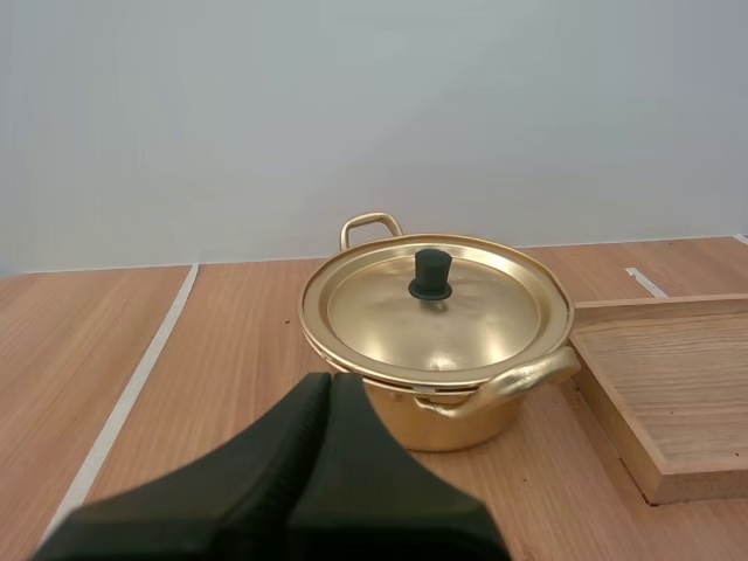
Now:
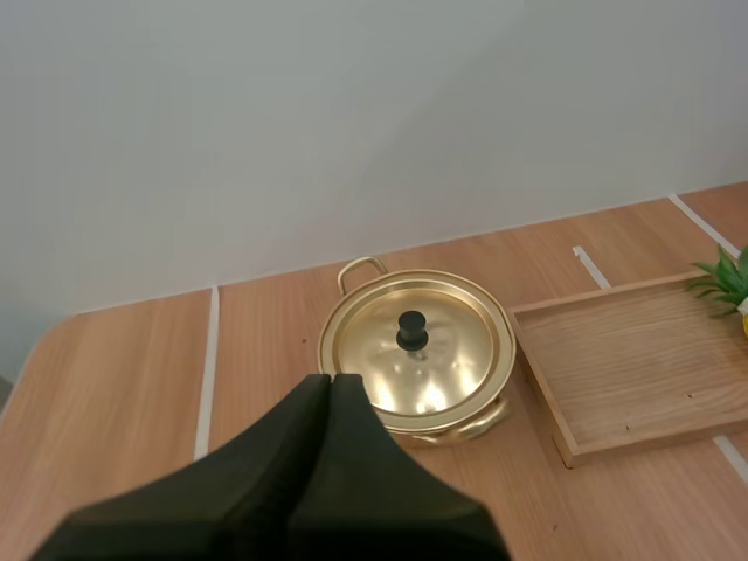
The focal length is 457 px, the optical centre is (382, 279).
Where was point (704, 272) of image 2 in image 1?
out of view
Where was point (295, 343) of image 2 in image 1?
[275, 323]
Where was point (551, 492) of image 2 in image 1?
[627, 536]
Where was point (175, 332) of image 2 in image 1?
[134, 300]
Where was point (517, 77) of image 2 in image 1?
[571, 51]
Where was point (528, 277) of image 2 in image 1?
[573, 289]
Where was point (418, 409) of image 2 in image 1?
[429, 364]
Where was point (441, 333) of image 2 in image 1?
[469, 290]
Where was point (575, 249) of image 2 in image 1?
[629, 270]
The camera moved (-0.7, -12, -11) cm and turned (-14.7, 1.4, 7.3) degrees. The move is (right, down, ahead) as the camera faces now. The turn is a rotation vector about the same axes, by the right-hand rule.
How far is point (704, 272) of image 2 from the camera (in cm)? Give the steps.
Same point in image 1: out of view, so can't triangulate
Depth by eye ≈ 47.5 cm
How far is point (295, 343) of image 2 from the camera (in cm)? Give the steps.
Same point in image 1: (275, 323)
Lens distortion: small
Corrected for the turn = (275, 323) rotated by (14.7, -1.4, -7.3) degrees = (262, 219)
Shift in y = 219 - 343 = -124 px
Pixels from centre = 219 - 279 = -60 px
Depth = (focal length × move down - pixels from centre × move ahead) / shift = (457 × (-12) - (-60) × (-11)) / (-124) = (-5484 - 660) / (-124) = -6144 / (-124) = 49.5 cm
